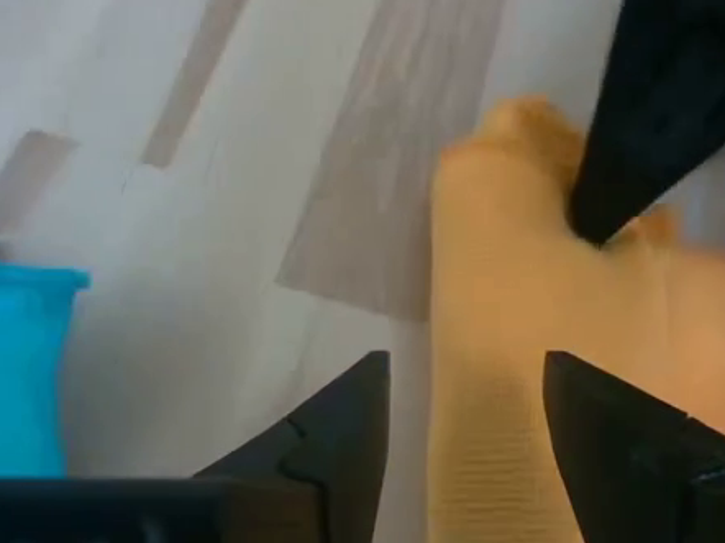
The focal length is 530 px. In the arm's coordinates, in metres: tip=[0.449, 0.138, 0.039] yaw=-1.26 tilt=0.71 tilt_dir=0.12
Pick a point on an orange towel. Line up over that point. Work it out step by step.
Orange towel: at (668, 310)
Going straight down, the gripper lands at: (424, 396)
Error right in the picture: about 0.081 m
Error up in the picture: about 0.030 m
Picture right, in the arm's axes = (cos(yaw), sin(yaw)) = (cos(-1.26), sin(-1.26)) = (0.306, -0.952)
Picture up, in the arm's axes = (-sin(yaw), cos(yaw)) = (0.952, 0.306)
Move = error right * picture right + error up * picture up = 0.081 * (0.306, -0.952) + 0.030 * (0.952, 0.306) = (0.053, -0.068) m
Target = tip + move = (0.449, 0.138) + (0.053, -0.068) = (0.502, 0.070) m
Length of the move = sqrt(0.053^2 + (-0.068)^2) = 0.086 m
Lined up to begin with (within 0.02 m)? 0.086 >= 0.02, so no
